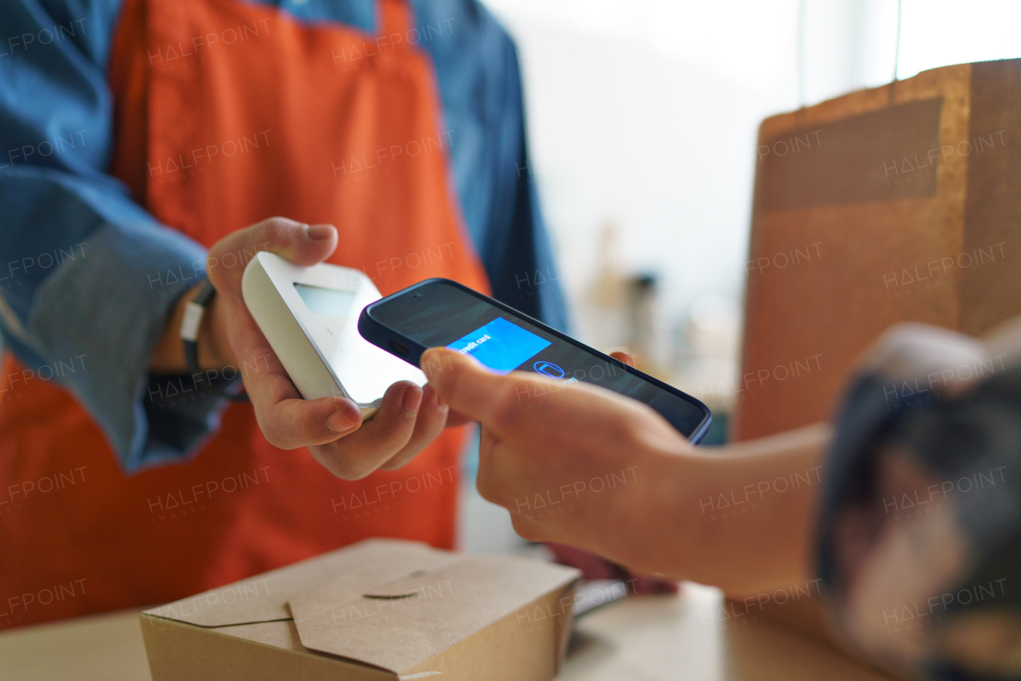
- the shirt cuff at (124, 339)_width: 12.1 cm
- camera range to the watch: 34.3 cm
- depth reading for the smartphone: 26.6 cm
